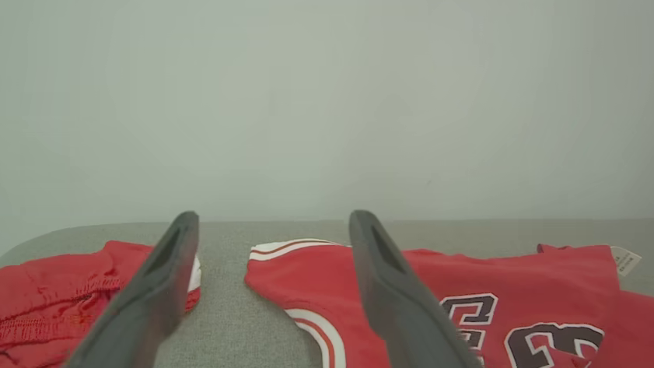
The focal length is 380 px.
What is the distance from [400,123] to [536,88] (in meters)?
0.227

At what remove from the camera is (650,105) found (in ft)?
2.335

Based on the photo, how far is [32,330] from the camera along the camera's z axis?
231 millimetres

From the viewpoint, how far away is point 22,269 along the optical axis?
0.269 metres

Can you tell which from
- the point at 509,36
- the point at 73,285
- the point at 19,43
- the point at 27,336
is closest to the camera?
the point at 27,336

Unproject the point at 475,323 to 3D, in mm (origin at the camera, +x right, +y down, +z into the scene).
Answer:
(118, 111, 309)

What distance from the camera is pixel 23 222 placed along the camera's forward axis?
0.559m

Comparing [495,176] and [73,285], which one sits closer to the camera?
[73,285]

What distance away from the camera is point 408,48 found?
0.599m

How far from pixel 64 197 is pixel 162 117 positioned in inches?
8.62

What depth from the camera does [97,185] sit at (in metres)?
0.567

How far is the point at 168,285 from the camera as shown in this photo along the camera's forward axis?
0.254ft

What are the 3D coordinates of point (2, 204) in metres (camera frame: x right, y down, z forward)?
(-0.541, 0.030, 0.542)

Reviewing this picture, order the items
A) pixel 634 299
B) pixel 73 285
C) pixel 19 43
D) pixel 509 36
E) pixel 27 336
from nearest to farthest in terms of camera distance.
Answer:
pixel 27 336
pixel 73 285
pixel 634 299
pixel 19 43
pixel 509 36

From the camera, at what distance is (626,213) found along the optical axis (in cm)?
77.9

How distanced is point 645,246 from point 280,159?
19.52 inches

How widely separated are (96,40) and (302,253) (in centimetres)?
44.1

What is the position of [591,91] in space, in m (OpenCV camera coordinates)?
(0.431, -0.151, 0.682)

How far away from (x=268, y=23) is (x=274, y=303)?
40.8 cm

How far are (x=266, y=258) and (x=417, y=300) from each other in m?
0.283

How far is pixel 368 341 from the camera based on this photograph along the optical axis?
24.1 cm

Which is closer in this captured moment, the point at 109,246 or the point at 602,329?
the point at 602,329

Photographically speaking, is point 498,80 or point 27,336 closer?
point 27,336
